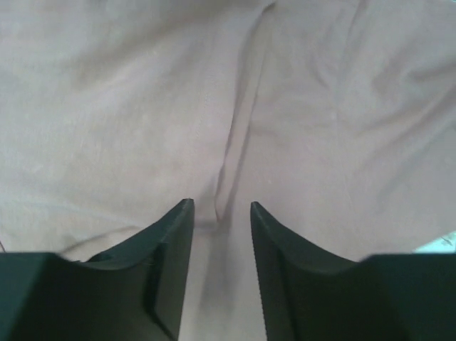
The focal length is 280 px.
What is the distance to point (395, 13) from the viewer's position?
7.70 inches

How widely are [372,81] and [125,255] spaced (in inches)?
7.79

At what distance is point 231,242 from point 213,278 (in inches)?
1.05

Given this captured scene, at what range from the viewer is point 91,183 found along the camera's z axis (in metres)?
0.178

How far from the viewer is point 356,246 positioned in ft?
0.640

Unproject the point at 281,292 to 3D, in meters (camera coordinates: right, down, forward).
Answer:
(0.015, 0.030, 0.070)

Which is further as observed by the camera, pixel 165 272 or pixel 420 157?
pixel 420 157

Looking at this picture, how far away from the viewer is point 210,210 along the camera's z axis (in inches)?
7.30

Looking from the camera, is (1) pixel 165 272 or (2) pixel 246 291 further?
(2) pixel 246 291

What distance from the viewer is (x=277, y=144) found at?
189 millimetres

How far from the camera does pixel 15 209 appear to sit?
0.174 metres

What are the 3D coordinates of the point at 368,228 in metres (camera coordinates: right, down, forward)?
(0.103, 0.040, 0.196)

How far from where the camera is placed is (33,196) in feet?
0.574

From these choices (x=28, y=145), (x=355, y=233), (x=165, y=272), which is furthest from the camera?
(x=355, y=233)

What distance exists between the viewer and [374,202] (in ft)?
0.642

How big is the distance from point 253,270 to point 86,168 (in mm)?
129

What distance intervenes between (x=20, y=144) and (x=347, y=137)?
0.215m

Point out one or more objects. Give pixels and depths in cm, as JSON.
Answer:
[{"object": "t-shirt", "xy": [235, 128], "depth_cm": 18.6}]
